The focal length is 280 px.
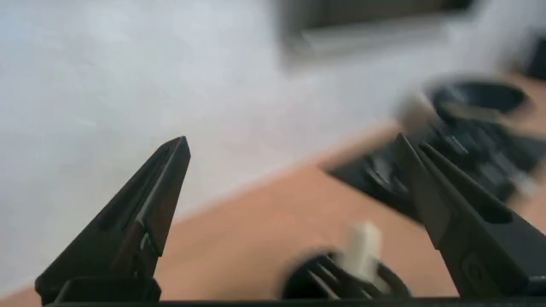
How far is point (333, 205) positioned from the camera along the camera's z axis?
73.8 centimetres

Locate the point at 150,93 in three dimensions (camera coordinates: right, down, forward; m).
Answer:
(-0.234, -0.122, 0.539)

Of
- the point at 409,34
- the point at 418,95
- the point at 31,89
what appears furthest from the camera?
the point at 418,95

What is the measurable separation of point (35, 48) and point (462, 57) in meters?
1.55

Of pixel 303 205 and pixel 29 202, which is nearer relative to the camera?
pixel 29 202

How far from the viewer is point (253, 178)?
0.81m

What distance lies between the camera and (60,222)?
539 mm

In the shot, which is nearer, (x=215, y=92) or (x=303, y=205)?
(x=215, y=92)

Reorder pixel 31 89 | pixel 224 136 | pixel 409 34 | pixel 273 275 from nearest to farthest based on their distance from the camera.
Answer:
pixel 31 89 → pixel 273 275 → pixel 224 136 → pixel 409 34

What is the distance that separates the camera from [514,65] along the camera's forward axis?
146.8 cm

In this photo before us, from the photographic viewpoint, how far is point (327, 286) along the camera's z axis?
289 mm

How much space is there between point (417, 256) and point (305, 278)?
0.39m

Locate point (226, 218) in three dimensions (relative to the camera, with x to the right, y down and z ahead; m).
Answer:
(-0.112, 0.155, 0.692)

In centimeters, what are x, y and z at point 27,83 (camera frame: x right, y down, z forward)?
(-37.6, -11.2, 42.6)

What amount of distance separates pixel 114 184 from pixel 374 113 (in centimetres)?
90.7

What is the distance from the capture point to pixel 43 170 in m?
0.49

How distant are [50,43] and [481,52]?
5.375 ft

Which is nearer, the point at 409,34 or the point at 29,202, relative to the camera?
the point at 29,202

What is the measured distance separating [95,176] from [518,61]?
194.8 cm

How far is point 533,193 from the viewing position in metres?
0.68

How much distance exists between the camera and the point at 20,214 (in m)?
0.49

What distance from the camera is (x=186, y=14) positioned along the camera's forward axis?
0.52m

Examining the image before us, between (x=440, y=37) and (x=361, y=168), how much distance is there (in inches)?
27.19
